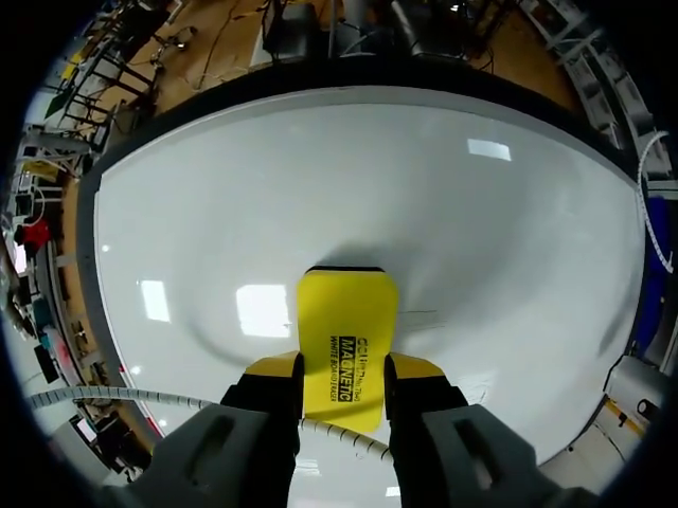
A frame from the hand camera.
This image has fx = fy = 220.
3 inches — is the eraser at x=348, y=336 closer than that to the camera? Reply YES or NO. NO
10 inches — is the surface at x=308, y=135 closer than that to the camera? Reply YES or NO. YES
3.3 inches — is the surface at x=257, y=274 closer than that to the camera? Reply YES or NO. NO
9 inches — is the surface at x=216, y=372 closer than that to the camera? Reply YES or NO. YES
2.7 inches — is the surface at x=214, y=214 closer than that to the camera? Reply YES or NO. NO
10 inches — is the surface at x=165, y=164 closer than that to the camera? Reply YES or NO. YES
